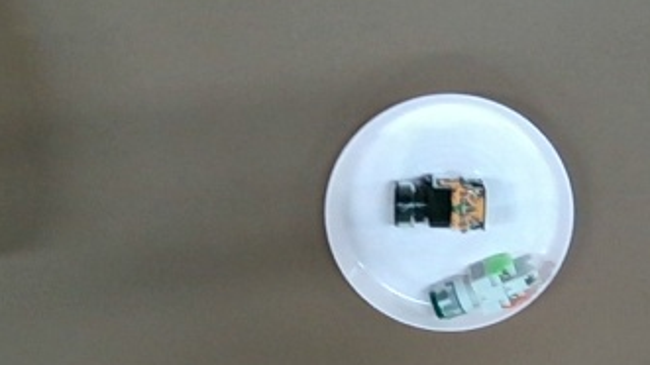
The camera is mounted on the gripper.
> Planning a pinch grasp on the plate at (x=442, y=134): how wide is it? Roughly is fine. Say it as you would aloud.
Nineteen centimetres.
